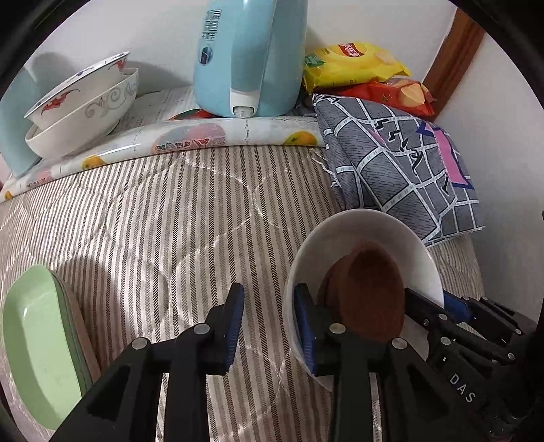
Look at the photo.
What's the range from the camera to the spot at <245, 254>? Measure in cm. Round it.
The camera is 16cm from the spot at <245, 254>.
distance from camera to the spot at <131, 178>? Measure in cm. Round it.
That's 18cm.
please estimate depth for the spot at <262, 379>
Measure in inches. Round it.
About 5in.
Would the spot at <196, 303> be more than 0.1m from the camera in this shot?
yes
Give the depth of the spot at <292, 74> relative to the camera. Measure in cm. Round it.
19cm, roughly.
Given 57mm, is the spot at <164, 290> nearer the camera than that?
no
